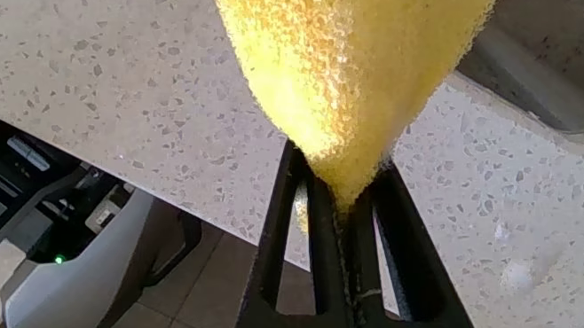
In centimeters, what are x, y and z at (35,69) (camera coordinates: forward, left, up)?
(22.1, 10.1, 3.7)

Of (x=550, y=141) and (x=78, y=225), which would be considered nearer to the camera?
(x=550, y=141)

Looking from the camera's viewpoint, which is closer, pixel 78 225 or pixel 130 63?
pixel 130 63

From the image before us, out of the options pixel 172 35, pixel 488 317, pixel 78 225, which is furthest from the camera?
pixel 78 225

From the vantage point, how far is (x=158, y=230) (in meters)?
0.977

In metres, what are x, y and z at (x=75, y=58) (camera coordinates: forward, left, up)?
(0.219, 0.084, 0.041)

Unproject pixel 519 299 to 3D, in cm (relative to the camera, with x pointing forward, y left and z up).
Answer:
(25.3, -10.0, -5.9)

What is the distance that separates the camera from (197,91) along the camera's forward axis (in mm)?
222

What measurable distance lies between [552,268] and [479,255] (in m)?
0.032

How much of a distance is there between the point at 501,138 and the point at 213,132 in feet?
0.373

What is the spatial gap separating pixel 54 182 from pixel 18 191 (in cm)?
5.4

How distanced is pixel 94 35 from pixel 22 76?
0.116 ft

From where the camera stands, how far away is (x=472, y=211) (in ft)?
0.779

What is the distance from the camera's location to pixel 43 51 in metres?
0.218

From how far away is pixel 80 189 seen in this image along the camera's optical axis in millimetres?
969

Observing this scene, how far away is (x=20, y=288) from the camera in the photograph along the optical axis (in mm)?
1011

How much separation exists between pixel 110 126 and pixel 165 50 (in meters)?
0.040

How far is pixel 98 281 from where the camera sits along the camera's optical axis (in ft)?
3.290

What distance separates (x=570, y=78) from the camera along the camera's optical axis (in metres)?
0.266

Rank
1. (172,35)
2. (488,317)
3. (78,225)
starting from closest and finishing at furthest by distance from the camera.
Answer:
(172,35) → (488,317) → (78,225)

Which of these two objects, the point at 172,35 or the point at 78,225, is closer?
the point at 172,35

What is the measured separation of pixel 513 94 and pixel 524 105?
0.015 metres

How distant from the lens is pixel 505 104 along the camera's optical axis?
0.225 metres
